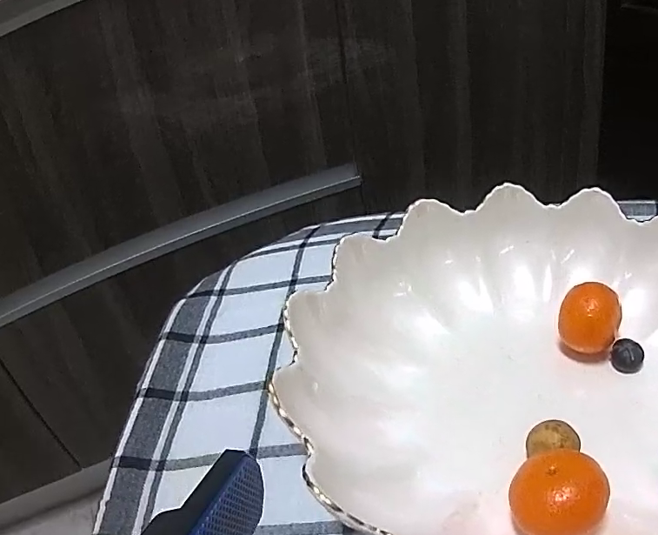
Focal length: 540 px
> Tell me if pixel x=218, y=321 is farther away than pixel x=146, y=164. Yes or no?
No.
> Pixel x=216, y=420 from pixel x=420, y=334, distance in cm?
14.4 cm.
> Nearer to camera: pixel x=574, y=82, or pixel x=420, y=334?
Pixel x=420, y=334.
